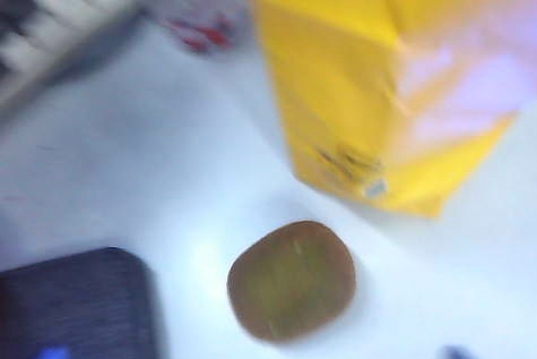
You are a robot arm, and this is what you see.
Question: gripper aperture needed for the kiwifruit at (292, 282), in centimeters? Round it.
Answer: ~7 centimeters

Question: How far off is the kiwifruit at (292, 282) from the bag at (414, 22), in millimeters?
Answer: ~181 millimeters

